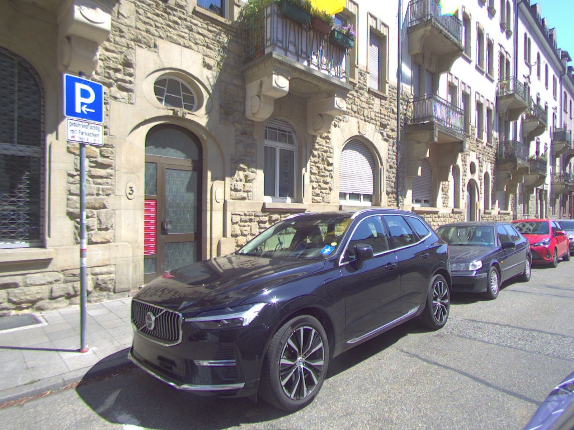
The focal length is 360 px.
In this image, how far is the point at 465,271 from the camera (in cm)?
644

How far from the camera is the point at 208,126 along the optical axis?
23.6 ft

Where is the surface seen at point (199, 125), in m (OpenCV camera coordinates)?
(-1.76, -1.73, 7.12)

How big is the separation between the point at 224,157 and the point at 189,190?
997 millimetres

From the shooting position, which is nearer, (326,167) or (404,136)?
(326,167)

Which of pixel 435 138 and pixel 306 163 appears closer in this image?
pixel 306 163

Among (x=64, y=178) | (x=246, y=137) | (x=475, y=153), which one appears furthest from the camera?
(x=475, y=153)

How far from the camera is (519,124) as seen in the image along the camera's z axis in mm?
23277

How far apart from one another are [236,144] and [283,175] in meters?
2.14

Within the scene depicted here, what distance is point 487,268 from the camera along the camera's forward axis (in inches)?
255

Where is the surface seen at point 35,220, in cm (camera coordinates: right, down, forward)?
(-384, 9, 537)

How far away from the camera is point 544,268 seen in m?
10.4

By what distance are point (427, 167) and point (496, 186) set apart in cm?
822

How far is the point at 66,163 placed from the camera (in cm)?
543

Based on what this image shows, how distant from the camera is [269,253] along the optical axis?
173 inches

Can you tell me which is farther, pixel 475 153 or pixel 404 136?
pixel 475 153

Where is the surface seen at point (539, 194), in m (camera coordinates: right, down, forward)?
(19.79, -1.57, 28.29)

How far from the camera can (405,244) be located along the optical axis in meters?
4.57

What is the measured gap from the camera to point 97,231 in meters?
5.72

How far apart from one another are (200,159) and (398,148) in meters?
7.77

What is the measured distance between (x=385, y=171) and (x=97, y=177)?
353 inches

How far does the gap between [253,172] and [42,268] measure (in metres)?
4.34

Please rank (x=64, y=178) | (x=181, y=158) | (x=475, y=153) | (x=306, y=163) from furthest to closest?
(x=475, y=153), (x=306, y=163), (x=181, y=158), (x=64, y=178)
